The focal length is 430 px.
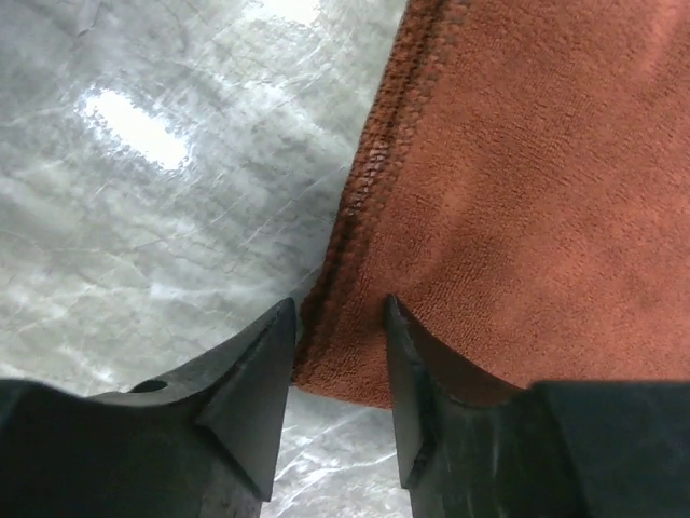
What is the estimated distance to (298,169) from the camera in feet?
0.44

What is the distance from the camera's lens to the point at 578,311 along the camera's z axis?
159mm

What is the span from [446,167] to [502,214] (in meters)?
0.03

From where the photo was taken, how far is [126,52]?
4.55 inches

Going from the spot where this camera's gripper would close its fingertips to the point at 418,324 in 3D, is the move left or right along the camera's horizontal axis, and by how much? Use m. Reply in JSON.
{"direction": "right", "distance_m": 0.023}

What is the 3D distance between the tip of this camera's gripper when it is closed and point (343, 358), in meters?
0.02

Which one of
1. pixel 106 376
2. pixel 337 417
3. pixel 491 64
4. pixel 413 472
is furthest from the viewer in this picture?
pixel 337 417

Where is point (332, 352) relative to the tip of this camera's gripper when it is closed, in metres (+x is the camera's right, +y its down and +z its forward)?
(-0.002, 0.016, 0.003)

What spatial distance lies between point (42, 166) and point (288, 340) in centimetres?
8.8

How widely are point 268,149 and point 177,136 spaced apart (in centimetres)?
2.7

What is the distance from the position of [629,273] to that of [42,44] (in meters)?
0.20

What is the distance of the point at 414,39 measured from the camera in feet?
0.40

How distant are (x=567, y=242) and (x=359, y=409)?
0.10 metres

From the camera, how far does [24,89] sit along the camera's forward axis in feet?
0.38

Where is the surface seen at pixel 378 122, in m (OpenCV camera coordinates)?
(0.008, -0.041, 0.129)

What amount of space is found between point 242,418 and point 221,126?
86 millimetres

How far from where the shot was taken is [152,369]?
0.15 metres

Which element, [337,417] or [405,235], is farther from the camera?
[337,417]

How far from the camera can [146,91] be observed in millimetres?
120

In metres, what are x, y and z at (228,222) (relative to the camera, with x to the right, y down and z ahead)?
(-0.041, -0.011, 0.137)

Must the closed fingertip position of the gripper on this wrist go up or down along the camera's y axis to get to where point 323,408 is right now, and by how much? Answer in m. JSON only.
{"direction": "down", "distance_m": 0.042}

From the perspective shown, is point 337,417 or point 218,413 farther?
point 337,417

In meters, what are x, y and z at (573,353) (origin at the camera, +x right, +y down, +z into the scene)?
(0.087, 0.038, 0.166)

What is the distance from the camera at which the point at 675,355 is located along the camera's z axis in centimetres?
17.3

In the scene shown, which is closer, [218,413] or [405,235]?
[218,413]

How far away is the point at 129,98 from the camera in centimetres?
12.0

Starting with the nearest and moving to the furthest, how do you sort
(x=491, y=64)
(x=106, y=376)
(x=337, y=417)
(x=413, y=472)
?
(x=413, y=472), (x=491, y=64), (x=106, y=376), (x=337, y=417)
